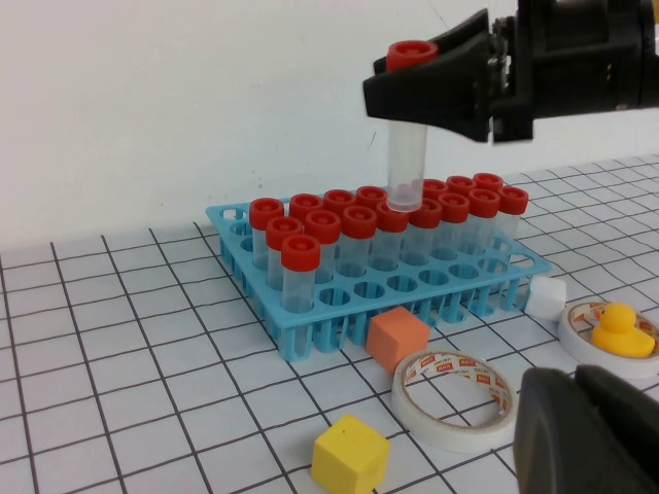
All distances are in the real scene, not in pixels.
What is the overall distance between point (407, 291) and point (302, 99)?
0.278 m

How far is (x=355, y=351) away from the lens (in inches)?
20.53

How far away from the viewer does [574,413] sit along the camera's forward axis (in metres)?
0.094

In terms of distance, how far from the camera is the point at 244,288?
584 millimetres

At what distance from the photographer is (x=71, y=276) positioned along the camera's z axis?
1.903 feet

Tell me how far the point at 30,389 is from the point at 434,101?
34.4cm

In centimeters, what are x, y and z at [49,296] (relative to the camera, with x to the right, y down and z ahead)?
(-24.4, 3.7, 54.9)

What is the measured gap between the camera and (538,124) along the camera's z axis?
0.880 metres

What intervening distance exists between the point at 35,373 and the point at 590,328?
1.525ft

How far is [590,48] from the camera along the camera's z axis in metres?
0.303

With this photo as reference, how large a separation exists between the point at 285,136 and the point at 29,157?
0.848 feet

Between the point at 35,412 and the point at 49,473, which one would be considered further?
the point at 35,412

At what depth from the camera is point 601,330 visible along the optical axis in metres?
0.540

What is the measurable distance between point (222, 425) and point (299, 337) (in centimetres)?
9.1

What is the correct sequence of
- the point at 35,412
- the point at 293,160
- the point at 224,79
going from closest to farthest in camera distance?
the point at 35,412, the point at 224,79, the point at 293,160

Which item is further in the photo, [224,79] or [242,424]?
[224,79]

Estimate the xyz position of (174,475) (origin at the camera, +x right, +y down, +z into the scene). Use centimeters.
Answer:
(-9.9, 14.0, 39.9)

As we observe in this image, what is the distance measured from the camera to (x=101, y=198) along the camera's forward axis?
0.633m

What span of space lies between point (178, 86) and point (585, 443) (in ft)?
1.938

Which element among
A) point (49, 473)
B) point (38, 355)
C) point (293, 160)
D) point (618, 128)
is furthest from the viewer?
point (618, 128)

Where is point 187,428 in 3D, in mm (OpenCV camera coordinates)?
(-98, 120, 433)

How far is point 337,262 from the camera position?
52.8cm

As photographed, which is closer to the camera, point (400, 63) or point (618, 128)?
point (400, 63)
